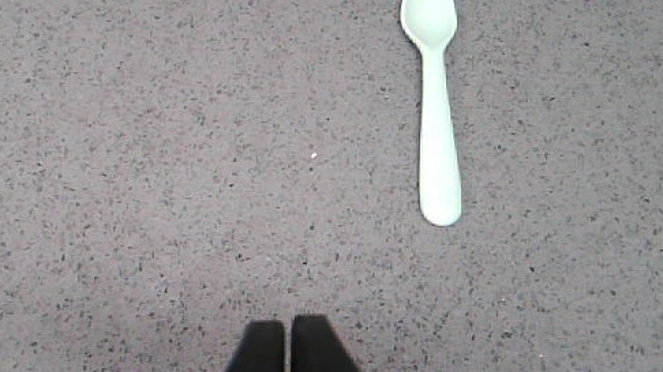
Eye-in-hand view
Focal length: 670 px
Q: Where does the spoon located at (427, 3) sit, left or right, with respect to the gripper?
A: right
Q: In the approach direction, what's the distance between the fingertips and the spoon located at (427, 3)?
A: 303 mm
